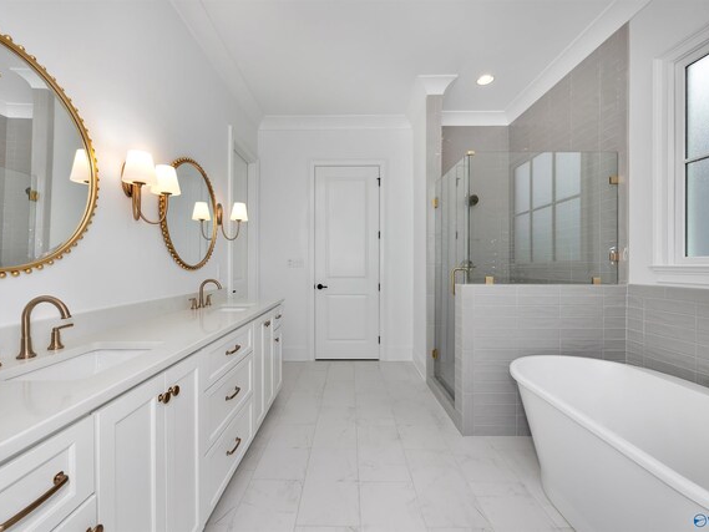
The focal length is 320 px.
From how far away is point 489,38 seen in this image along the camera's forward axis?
242 cm

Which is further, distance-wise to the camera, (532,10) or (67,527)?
(532,10)

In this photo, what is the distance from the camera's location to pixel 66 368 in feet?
3.58

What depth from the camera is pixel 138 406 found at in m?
0.88

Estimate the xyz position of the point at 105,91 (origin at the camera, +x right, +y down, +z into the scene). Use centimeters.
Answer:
(-113, -79, 141)

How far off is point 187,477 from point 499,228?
7.56 ft

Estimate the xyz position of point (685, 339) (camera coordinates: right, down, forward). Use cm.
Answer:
(176, 39, 175)

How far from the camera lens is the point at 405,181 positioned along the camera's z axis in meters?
3.73

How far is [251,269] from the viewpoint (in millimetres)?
3579

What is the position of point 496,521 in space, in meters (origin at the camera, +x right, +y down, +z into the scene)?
(0.64, 1.15, 1.46)

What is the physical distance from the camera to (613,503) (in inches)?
45.4

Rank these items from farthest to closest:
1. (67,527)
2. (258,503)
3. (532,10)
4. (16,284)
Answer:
1. (532,10)
2. (258,503)
3. (16,284)
4. (67,527)

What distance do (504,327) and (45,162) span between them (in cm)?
249

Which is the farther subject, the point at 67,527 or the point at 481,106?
the point at 481,106

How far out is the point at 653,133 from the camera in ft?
6.39

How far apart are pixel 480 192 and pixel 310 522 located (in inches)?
88.4

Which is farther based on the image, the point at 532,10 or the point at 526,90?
the point at 526,90

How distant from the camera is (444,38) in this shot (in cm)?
241

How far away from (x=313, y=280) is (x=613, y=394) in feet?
9.03

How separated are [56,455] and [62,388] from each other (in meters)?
0.18

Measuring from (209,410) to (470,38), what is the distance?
294 cm

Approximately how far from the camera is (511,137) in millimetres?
3554

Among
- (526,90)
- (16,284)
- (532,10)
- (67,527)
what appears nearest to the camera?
(67,527)
